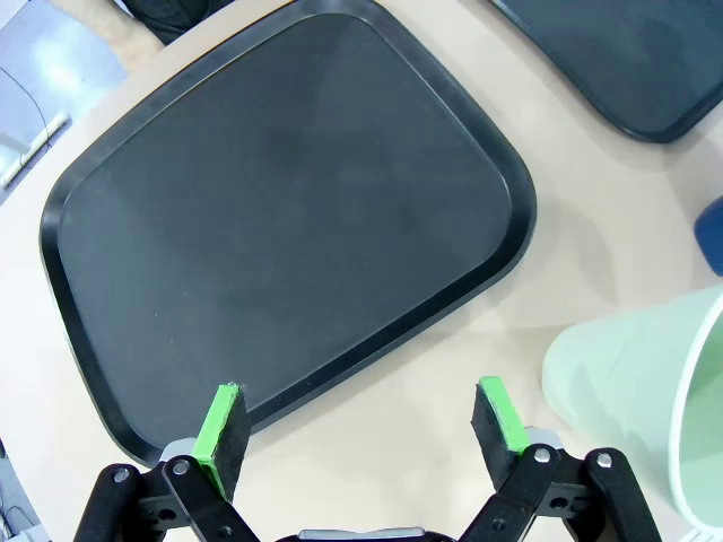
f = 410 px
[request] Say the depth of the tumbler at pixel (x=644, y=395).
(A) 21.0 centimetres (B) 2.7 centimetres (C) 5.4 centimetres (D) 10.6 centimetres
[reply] D
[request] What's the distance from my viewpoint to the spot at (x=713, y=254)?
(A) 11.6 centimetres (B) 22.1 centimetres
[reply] B
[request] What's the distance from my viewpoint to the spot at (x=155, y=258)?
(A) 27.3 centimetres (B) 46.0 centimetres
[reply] A
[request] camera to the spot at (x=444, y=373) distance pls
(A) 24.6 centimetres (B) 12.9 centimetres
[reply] A
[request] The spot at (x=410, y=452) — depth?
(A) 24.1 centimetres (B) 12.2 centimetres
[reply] A
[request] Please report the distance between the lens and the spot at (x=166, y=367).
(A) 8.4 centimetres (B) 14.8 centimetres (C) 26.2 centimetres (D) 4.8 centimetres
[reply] C
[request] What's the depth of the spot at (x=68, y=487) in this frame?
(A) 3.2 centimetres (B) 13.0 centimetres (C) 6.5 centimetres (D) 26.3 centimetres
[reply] D
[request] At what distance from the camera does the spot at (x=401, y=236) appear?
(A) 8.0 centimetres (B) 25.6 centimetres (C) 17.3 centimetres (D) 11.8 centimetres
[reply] B
